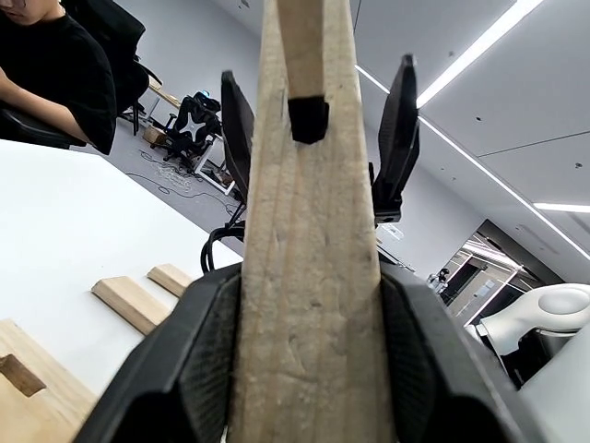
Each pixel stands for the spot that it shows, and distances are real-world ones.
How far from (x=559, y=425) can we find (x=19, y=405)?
362 millimetres

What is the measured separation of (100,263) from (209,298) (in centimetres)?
40.3

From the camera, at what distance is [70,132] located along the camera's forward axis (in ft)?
2.87

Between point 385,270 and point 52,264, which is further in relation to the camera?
point 52,264

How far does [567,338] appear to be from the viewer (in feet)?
0.79

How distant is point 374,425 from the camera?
0.219 ft

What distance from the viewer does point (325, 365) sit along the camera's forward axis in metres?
0.07

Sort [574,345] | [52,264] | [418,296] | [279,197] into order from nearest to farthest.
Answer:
[418,296] < [279,197] < [574,345] < [52,264]

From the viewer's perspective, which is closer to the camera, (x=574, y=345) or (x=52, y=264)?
(x=574, y=345)

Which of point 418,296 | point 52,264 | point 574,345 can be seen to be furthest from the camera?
point 52,264

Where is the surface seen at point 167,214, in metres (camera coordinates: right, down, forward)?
(-0.327, -0.066, 0.673)

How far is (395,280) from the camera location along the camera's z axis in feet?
0.24

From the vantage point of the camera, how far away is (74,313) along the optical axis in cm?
29.3

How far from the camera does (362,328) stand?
0.07 m

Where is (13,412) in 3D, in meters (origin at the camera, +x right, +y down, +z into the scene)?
(-0.185, 0.108, 0.172)

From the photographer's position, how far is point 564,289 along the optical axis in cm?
27.1

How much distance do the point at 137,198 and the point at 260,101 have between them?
0.64 m

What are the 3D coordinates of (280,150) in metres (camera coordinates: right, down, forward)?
(-0.008, -0.031, 0.094)

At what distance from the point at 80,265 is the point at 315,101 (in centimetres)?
39.9

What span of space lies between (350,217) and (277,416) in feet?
0.18

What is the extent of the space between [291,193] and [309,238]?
0.02 m

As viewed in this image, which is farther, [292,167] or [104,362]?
[104,362]

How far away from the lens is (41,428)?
0.576 ft
